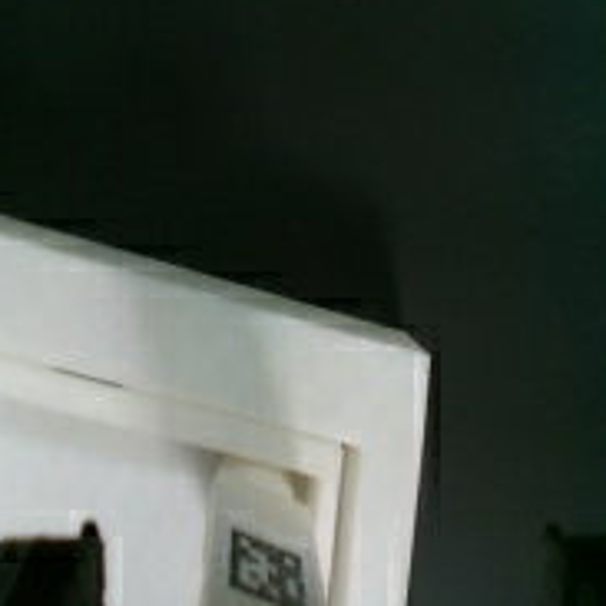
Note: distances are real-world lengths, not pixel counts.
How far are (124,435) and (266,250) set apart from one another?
6.2 cm

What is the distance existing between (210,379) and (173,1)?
74 millimetres

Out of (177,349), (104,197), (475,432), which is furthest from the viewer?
(475,432)

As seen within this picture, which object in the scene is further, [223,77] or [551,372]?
[551,372]

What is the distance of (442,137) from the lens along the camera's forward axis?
18.9 centimetres

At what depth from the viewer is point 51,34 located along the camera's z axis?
17.1 centimetres

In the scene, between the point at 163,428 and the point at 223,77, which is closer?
the point at 163,428

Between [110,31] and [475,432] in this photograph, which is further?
[475,432]

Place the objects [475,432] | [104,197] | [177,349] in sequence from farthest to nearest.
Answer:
[475,432] → [104,197] → [177,349]

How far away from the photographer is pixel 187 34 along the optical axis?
0.18m

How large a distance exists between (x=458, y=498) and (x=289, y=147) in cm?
9.8

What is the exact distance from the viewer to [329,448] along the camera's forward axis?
0.16 metres

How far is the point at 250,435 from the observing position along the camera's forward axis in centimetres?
16.1

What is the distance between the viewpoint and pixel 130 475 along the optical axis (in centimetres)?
18.2

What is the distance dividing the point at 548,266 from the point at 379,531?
8.7 cm

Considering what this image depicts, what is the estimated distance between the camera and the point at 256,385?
0.16 metres

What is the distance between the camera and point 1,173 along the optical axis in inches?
6.79

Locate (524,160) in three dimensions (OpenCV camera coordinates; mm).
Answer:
(81, -29, 194)

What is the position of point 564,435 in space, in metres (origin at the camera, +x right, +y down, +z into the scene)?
(0.099, 0.028, 0.203)

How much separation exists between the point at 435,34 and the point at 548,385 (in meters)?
0.09

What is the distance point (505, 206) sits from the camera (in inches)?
7.64

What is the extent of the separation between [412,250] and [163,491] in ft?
0.33

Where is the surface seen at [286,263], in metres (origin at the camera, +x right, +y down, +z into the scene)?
(-0.006, -0.008, 0.186)
